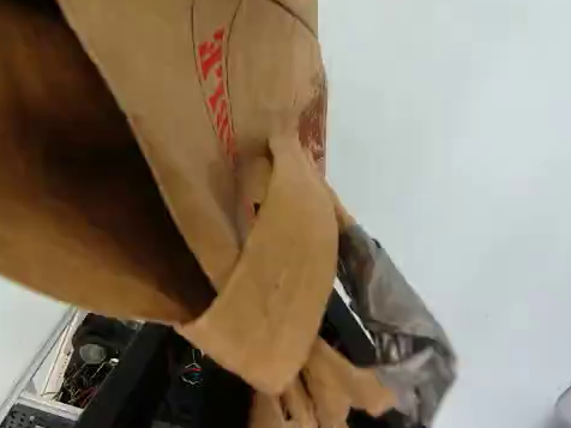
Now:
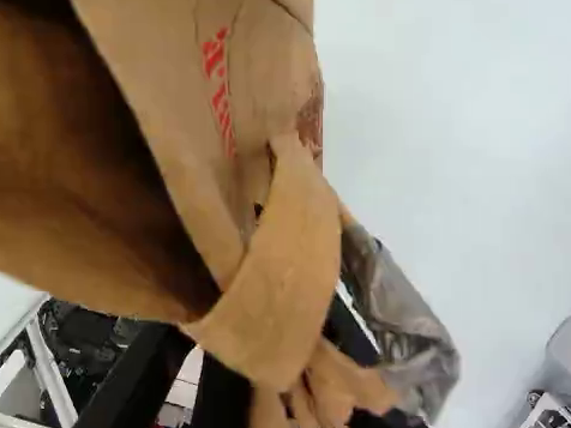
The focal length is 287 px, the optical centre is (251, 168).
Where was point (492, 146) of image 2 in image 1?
[532, 206]
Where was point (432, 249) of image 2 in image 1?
[450, 312]
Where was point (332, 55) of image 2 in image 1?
[355, 98]
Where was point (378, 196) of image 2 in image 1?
[395, 256]
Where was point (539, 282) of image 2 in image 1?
[560, 344]
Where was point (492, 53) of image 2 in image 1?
[547, 100]
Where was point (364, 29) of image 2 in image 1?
[396, 67]
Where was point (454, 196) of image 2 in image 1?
[482, 258]
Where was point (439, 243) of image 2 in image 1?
[459, 307]
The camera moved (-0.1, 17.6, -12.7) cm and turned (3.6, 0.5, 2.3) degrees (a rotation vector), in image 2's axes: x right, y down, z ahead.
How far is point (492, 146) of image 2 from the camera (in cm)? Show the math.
Match in image 1: (532, 206)
Lens distortion: too large to triangulate
Depth ≈ 84.0 cm
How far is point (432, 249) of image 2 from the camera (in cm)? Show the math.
Match in image 1: (450, 312)
Lens distortion: small
With the camera's turn undone = (450, 312) rotated by (-3.6, -0.5, -2.3) degrees = (459, 326)
Parallax in y = 326 - 249 = 77 px
Pixels from centre = 326 - 168 = 158 px
Depth = (focal length × move down - pixels from centre × move ahead) / parallax = (287 × 17.6 - 158 × (-12.7)) / 77 = (5051.2 - (-2006.6)) / 77 = 7057.8 / 77 = 91.7 cm
